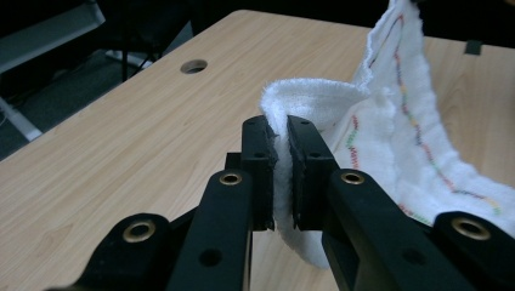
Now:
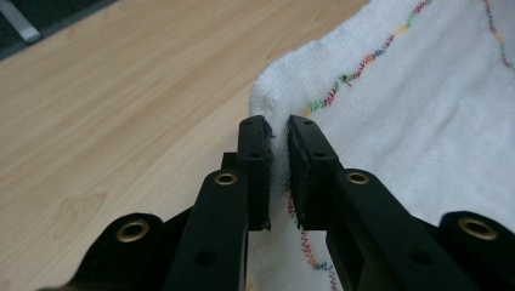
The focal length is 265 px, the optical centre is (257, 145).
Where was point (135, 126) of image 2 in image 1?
[95, 181]
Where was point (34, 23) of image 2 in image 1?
[39, 126]
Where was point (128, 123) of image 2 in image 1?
[90, 179]
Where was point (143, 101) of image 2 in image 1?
[102, 164]
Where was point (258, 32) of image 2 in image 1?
[181, 108]
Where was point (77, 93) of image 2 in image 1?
[58, 167]
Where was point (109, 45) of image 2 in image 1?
[82, 133]
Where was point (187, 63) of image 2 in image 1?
[132, 136]
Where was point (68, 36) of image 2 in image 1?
[55, 132]
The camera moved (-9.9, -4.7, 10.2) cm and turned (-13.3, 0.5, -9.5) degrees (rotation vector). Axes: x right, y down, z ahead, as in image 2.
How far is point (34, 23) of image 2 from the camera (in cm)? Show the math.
In image 1: (39, 126)
Lens distortion: small
Without the rotation = (39, 126) rotated by (13.3, -0.5, 9.5) degrees = (33, 22)
Parallax in x = 33 − 34 = -1 px, too small to triangulate
Depth by eye ≈ 127.0 cm
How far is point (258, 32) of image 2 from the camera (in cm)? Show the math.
In image 1: (181, 108)
Lens distortion: small
Without the rotation = (181, 108) rotated by (13.3, -0.5, 9.5) degrees = (186, 29)
Parallax in x = 186 − 258 = -72 px
Pixels from centre = 186 − 257 = -71 px
Depth = (focal length × move right − pixels from centre × move ahead) ÷ parallax = (265 × (-9.9) − (-71) × 10.2) ÷ (-72) = (-2623.5 − (-724.2)) ÷ (-72) = -1899.3 ÷ (-72) = 26.4 cm
